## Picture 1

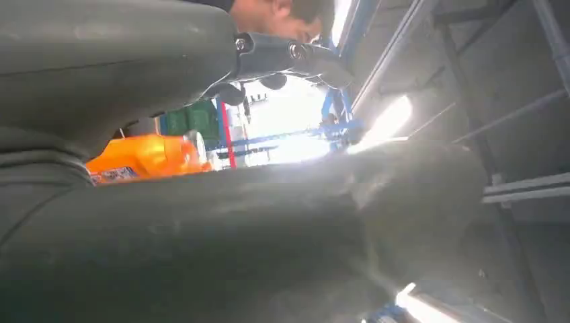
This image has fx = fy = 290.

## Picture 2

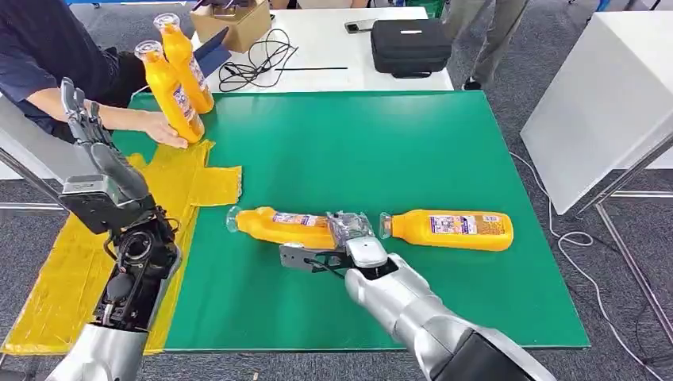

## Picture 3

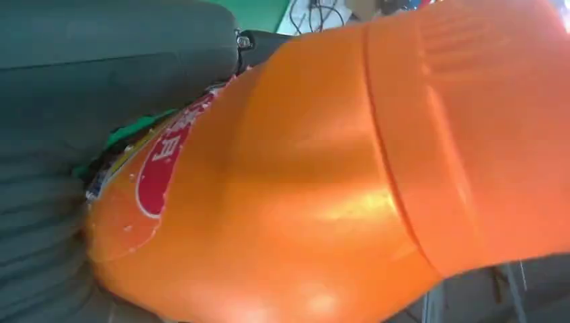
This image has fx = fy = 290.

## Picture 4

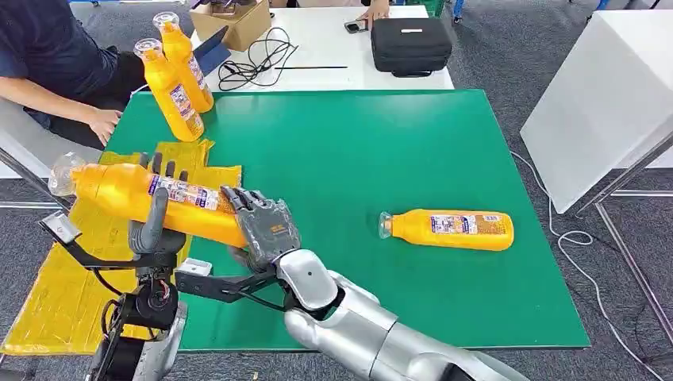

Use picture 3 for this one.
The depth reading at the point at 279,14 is 0.69 m.
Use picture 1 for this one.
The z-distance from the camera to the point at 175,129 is 2.13 m.
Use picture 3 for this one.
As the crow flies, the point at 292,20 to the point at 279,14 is 0.09 m.
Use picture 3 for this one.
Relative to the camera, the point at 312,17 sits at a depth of 0.88 m.
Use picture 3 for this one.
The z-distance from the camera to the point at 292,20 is 0.77 m.
